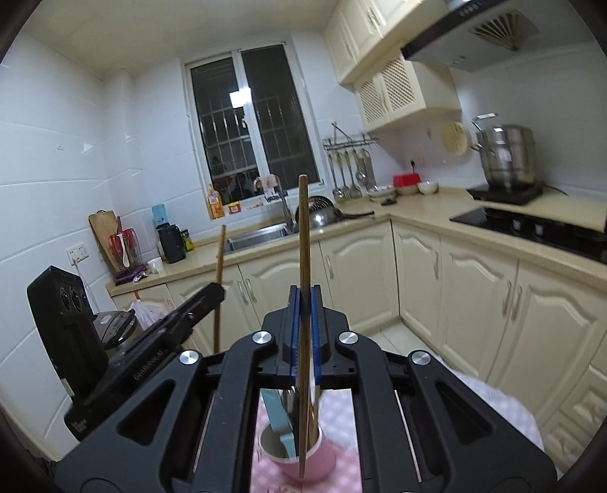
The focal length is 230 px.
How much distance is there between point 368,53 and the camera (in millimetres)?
1066

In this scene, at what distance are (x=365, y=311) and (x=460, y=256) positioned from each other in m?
0.74

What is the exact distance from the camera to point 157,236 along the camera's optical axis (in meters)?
1.47

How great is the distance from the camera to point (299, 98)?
1.63m

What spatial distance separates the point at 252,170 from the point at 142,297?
3.828 ft

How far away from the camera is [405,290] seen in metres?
1.27

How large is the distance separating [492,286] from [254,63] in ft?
6.89

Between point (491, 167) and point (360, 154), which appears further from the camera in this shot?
point (360, 154)

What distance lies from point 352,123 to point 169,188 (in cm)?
147.1

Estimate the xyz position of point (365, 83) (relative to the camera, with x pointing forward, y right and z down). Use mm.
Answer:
(1420, 440, -1093)

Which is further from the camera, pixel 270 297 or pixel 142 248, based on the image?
pixel 142 248

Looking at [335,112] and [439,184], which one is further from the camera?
[335,112]

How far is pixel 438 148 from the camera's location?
1.36 metres

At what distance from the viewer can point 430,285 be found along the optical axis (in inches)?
39.93

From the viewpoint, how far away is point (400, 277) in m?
1.30

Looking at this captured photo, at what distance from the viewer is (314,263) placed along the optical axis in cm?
121.1

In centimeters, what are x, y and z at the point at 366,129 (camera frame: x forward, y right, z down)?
(167.3, 47.6, -81.8)

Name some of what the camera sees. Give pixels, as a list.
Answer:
- pink cup (322, 458)
